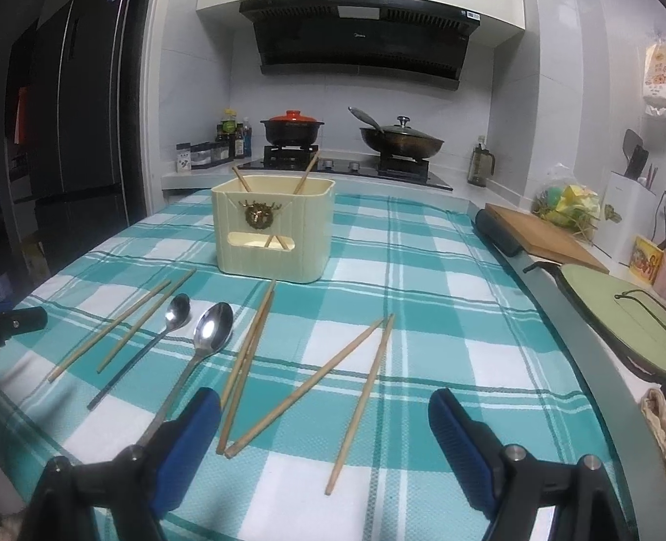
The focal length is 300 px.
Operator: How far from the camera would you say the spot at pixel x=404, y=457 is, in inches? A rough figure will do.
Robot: Depth: 7 in.
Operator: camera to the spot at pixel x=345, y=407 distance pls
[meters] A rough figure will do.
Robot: 0.23 m.
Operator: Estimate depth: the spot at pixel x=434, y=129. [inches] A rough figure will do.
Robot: Its depth is about 49 in.
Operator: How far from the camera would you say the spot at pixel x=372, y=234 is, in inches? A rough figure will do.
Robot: Around 24 in.
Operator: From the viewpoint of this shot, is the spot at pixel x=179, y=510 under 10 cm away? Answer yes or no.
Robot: No
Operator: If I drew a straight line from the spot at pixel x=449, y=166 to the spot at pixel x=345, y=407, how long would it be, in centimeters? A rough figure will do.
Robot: 137 cm or so.
